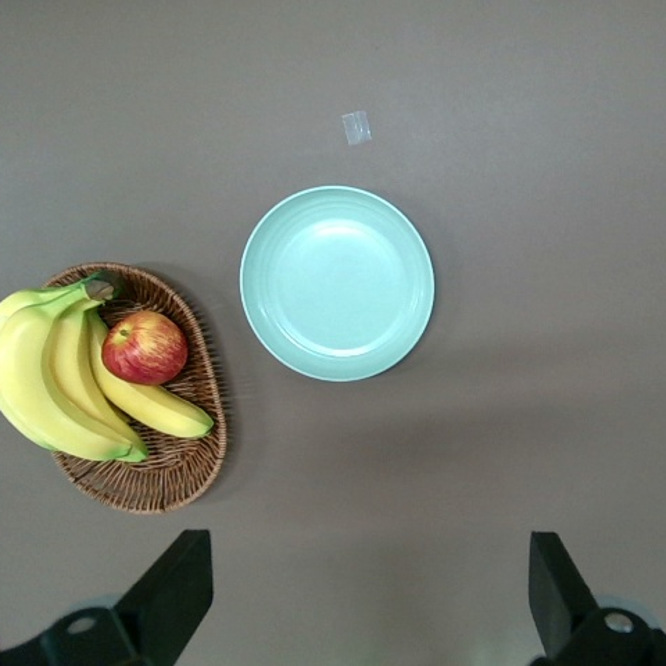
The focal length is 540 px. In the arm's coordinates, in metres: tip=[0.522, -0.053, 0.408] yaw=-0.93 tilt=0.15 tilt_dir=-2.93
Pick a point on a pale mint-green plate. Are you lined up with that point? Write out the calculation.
Pale mint-green plate: at (336, 276)
Spot straight below the gripper: (420, 314)
Gap right in the picture ≈ -0.087 m
Gap up in the picture ≈ 0.037 m
Picture right, in the arm's axes = (cos(yaw), sin(yaw)) = (cos(-0.93), sin(-0.93)) = (0.598, -0.802)
Picture up, in the arm's axes = (-sin(yaw), cos(yaw)) = (0.802, 0.598)
Move = gap right × picture right + gap up × picture up = -0.087 × (0.598, -0.802) + 0.037 × (0.802, 0.598) = (-0.022, 0.092) m
New position = tip + move = (0.522, -0.053) + (-0.022, 0.092) = (0.500, 0.039) m
Length of the move = √((-0.022)² + 0.092²) = 0.095 m
Lined up (within 0.02 m)? 0.095 ≥ 0.02, so no
